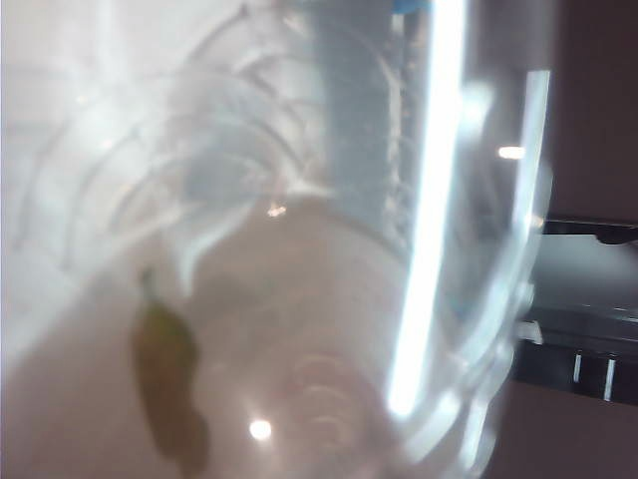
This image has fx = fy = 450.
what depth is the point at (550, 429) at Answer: 582 millimeters
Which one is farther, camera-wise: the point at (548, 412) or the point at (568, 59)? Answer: the point at (548, 412)
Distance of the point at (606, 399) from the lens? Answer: 541 millimeters
